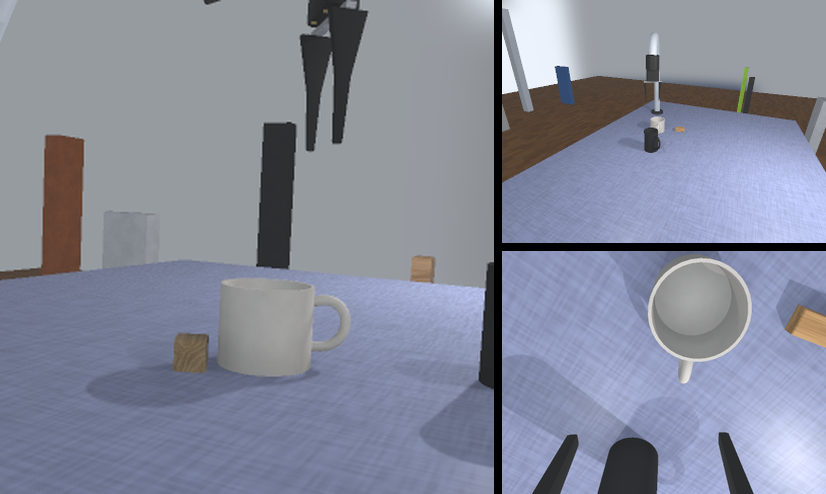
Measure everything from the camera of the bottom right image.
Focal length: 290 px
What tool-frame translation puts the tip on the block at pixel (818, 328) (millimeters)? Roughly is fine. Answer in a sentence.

To bring the fingertips to the block at pixel (818, 328), the gripper must move 172 millimetres right, 3 millimetres up and 181 millimetres forward.

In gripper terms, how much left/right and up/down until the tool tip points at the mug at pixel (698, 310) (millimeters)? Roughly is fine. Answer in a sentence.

For the TCP to aim directly at the mug at pixel (698, 310), the required in-plane correction is 45 millimetres right and 18 millimetres up.

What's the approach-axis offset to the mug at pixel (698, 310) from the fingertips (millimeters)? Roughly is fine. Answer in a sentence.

The forward distance from the fingertips along the gripper's pointing direction to the mug at pixel (698, 310) is 201 millimetres.

